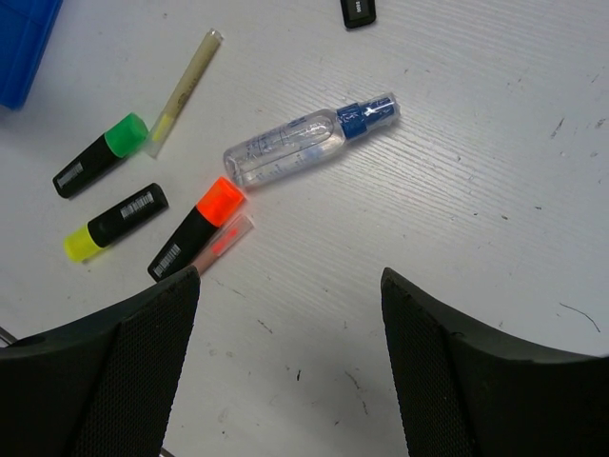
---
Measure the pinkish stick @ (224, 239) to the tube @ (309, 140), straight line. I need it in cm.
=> 10.6
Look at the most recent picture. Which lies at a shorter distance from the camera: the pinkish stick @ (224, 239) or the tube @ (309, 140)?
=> tube
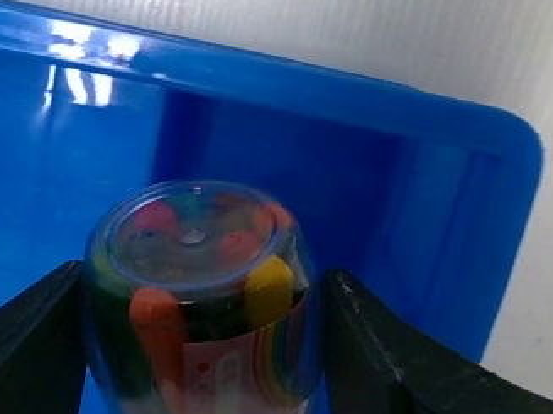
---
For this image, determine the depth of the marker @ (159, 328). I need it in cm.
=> 11.5
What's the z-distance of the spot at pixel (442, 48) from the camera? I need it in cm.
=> 23.1
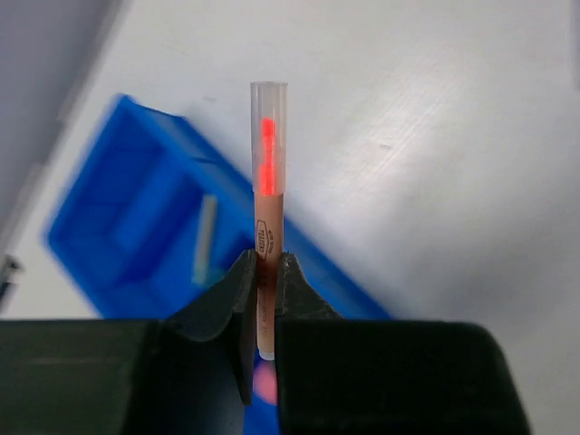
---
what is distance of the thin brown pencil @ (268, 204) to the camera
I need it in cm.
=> 13.4
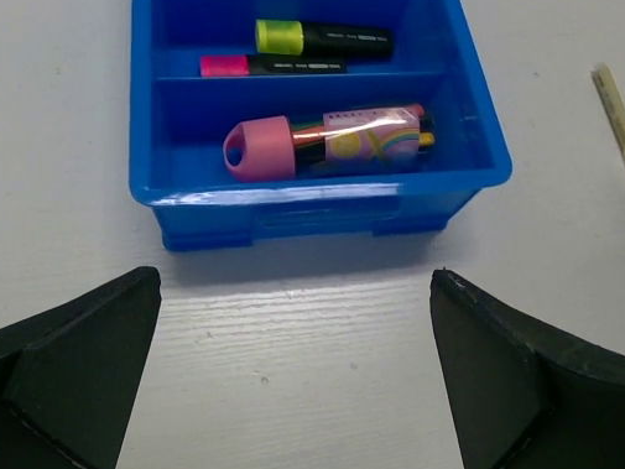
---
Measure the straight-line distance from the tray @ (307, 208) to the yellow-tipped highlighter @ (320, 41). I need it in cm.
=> 15.7
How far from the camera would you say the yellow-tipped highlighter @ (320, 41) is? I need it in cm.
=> 35.2
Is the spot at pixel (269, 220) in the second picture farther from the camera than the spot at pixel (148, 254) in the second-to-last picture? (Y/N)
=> N
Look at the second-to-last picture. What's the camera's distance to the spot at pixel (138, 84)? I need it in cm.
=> 43.5
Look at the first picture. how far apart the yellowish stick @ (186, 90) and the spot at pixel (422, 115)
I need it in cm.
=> 19.5
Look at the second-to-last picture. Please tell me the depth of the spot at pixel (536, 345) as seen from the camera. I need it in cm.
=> 28.9
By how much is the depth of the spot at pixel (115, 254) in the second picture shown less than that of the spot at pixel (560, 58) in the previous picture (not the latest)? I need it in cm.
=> 14.0
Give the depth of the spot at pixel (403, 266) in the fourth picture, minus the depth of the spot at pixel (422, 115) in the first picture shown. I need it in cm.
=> 5.1
